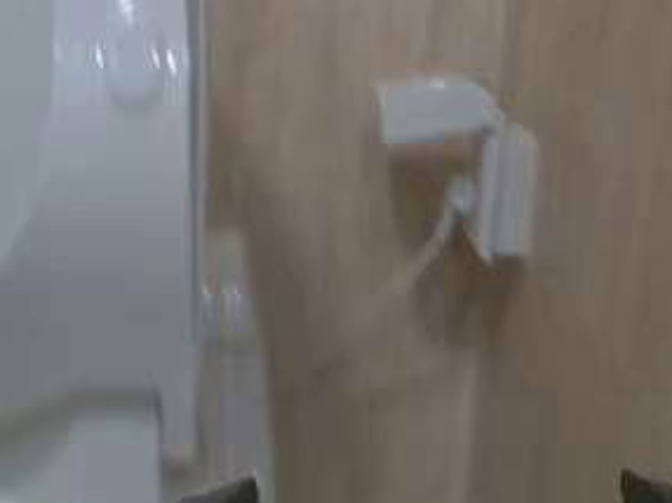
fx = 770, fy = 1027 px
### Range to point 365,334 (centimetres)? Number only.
82.6

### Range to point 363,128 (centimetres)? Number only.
78.8

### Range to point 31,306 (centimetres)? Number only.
44.3

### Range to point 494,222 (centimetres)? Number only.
70.4

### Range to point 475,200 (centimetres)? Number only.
72.8

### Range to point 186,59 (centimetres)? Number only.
43.2

